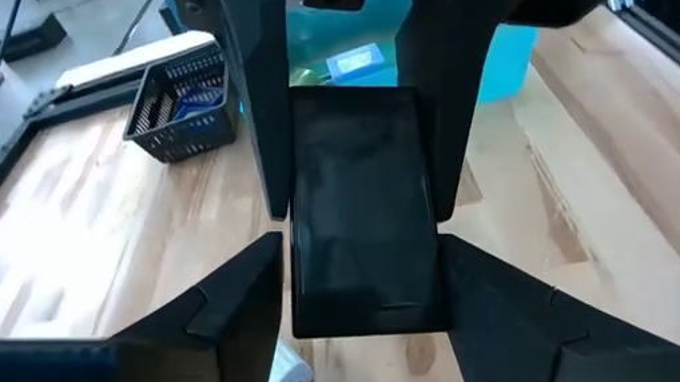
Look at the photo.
- Tell me how far it is between pixel column 416, row 114 and pixel column 541, row 357. Give it in inches.
- 2.5 inches
- Roughly how far is pixel column 380, row 92 from pixel column 409, row 262 in the actual scene? Give it in inches.
- 1.7 inches
- What is the distance between the camera and pixel column 585, row 286? Give it in inches.
- 10.3 inches
- distance camera pixel column 64, row 291
Give it in inches.
- 14.4 inches
- Tell me how far into the scene pixel column 416, row 114 sits, measured from the camera. Give it in inches.
- 4.4 inches
